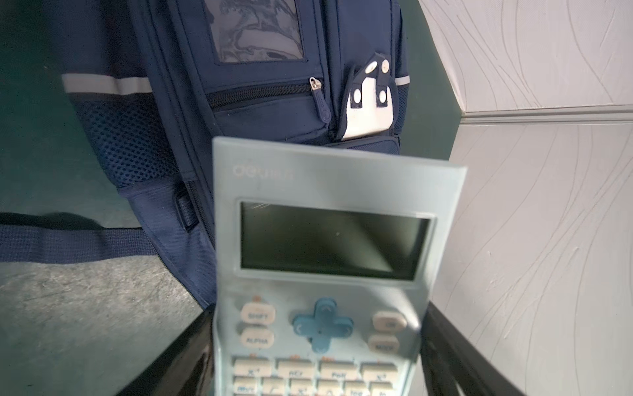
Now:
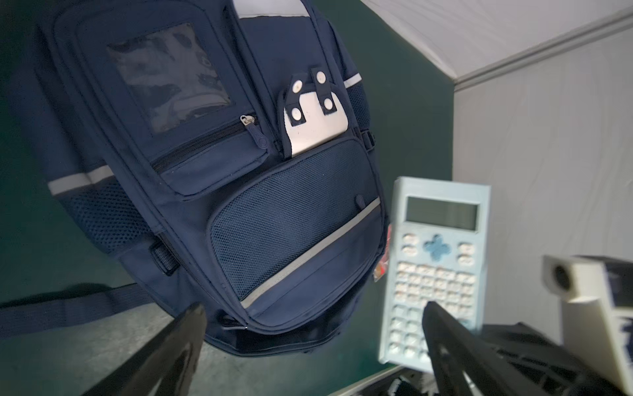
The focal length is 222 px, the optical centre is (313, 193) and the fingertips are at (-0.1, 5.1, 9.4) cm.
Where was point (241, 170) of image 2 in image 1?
[296, 137]
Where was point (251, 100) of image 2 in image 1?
[322, 64]
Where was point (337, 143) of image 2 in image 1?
[381, 140]
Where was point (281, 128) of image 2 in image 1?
[343, 106]
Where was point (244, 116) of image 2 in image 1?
[313, 78]
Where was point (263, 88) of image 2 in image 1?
[337, 56]
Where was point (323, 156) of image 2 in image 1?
[368, 150]
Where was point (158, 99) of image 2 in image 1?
[231, 20]
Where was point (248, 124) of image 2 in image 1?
[315, 90]
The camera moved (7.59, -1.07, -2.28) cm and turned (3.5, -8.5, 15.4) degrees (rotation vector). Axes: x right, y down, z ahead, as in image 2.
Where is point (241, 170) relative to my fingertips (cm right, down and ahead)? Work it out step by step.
In image 1: (296, 137)
Lens distortion: small
Corrected for the turn = (296, 137) rotated by (-3.5, 8.5, -15.4) degrees = (316, 153)
Shift in x = 316 − 241 = 75 px
Pixels from centre = 316 − 313 = 3 px
Depth = (focal length × move right − pixels from centre × move ahead) ÷ shift = (222 × 7.59 − 3 × (-2.28)) ÷ 75 = (1684.98 − (-6.84)) ÷ 75 = 1691.82 ÷ 75 = 22.6 cm
Right of the camera = (x − centre x) × depth ÷ focal length = (241 − 313) × 22.6 ÷ 222 = -7.3 cm
Down from the camera = (y − centre y) × depth ÷ focal length = (170 − 193) × 22.6 ÷ 222 = -2.3 cm
From the fingertips = (right, down, depth) − fingertips = (-7.3, -2.3, 22.6) − (-0.1, 5.1, 9.4) = (-7.2, -7.4, 13.2) cm
Is that point where the fingertips would close? no
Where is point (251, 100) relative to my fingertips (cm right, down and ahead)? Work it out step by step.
In image 1: (322, 64)
Lens distortion: small
Corrected for the turn = (322, 64) rotated by (-3.5, 8.5, -15.4) degrees = (322, 79)
Shift in x = 322 − 251 = 71 px
Pixels from centre = 322 − 313 = 9 px
Depth = (focal length × move right − pixels from centre × move ahead) ÷ shift = (222 × 7.59 − 9 × (-2.28)) ÷ 71 = (1684.98 − (-20.52)) ÷ 71 = 1705.5 ÷ 71 = 24.0 cm
Right of the camera ≈ -6.7 cm
Down from the camera ≈ -9.4 cm
From the fingertips = (right, down, depth) − fingertips = (-6.7, -9.4, 24.0) − (-0.1, 5.1, 9.4) = (-6.6, -14.5, 14.6) cm
Is that point where the fingertips would close? no
